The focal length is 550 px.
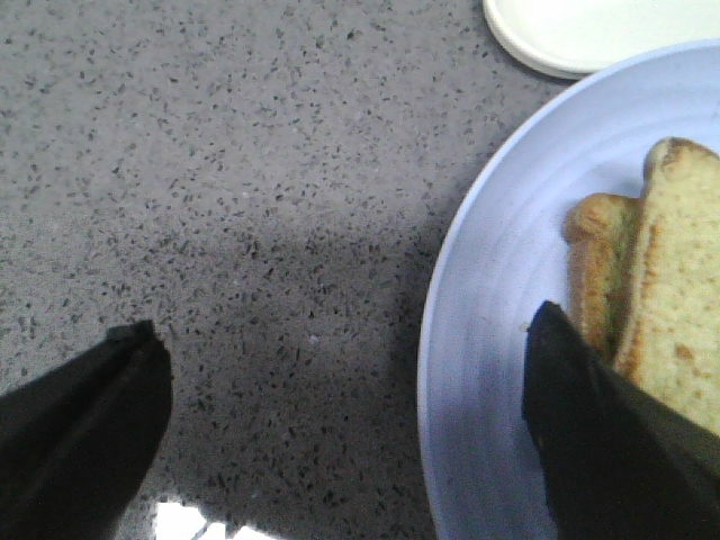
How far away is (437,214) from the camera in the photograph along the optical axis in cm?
19.0

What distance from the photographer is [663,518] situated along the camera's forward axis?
0.07 metres

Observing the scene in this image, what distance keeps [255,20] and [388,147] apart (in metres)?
0.07

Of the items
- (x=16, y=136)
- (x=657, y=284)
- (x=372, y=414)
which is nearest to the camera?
(x=657, y=284)

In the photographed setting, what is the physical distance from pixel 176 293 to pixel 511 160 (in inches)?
4.49

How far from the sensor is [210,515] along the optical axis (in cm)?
16.2

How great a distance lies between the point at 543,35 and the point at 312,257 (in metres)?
0.12

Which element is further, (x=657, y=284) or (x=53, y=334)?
(x=53, y=334)

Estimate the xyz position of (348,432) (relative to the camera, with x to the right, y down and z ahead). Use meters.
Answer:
(-0.004, 0.057, 0.169)

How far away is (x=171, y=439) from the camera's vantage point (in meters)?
0.17

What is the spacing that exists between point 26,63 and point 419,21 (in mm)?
147

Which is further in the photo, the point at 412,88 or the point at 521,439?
the point at 412,88

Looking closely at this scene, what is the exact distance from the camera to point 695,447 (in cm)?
6.9

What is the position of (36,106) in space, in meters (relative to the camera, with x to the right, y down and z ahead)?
(-0.116, -0.050, 0.200)

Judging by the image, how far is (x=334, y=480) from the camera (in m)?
0.17

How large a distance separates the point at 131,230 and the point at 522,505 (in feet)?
0.49

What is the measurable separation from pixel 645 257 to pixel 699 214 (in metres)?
0.02

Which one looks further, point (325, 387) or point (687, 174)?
point (325, 387)

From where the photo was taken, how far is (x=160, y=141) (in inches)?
7.73

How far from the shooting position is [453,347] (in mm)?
160

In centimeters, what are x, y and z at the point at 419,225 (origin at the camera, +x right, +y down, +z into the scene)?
(2.0, -0.7, 18.9)

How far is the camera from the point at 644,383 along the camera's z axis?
14.0 centimetres

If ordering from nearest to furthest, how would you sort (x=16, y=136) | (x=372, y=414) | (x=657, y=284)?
(x=657, y=284), (x=372, y=414), (x=16, y=136)
